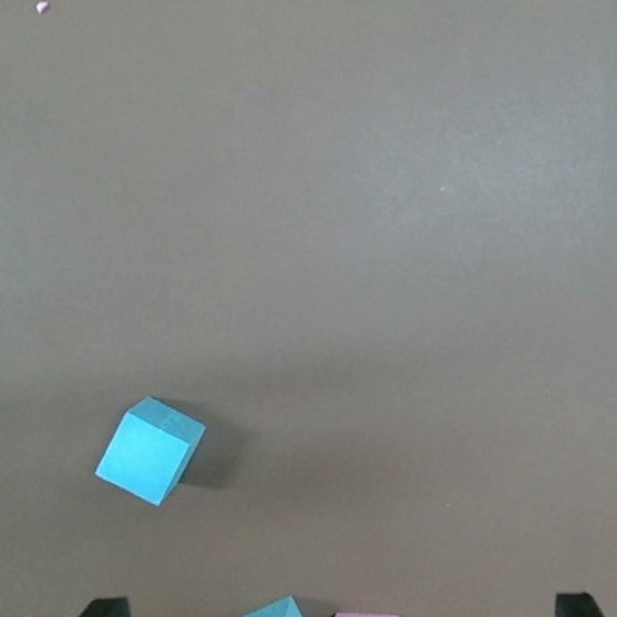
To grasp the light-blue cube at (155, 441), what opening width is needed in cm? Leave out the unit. 6.4
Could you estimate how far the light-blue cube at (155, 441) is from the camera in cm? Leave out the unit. 58.7
